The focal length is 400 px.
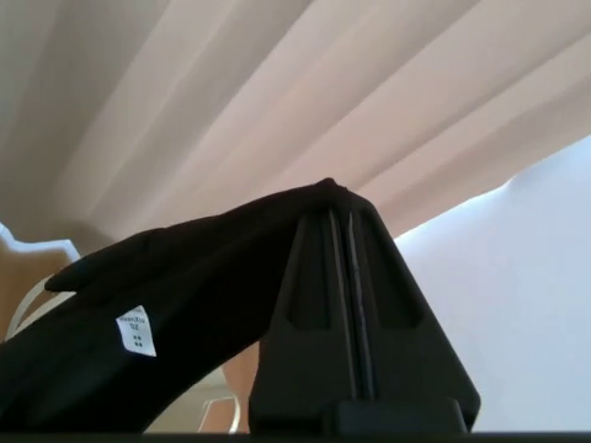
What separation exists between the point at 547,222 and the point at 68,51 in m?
0.875

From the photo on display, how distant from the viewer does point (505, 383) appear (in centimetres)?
68.3

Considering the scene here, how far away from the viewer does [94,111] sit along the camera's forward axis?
759mm

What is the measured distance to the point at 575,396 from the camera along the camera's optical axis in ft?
2.005

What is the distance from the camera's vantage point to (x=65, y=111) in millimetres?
767

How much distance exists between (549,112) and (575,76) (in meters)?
0.071

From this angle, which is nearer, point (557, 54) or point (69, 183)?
point (557, 54)

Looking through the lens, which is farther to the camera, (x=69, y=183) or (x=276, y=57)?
(x=69, y=183)

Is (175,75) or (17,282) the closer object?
(175,75)

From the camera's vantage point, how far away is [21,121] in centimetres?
77.9

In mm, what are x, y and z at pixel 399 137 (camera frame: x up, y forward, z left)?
(156, 730, -192)

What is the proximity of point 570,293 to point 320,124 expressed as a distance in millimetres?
518

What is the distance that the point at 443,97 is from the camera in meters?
0.660

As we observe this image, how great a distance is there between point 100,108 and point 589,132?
0.901m

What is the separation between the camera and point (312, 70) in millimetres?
643

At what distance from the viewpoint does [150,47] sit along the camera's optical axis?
0.632 m

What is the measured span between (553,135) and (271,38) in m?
0.537

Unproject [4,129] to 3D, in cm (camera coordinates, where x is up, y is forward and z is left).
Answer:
(18.2, 79.8, 57.6)

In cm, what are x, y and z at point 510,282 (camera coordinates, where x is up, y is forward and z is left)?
(-11.3, 72.8, -40.0)

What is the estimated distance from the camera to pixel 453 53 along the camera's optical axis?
23.60 inches

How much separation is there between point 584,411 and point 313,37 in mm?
713
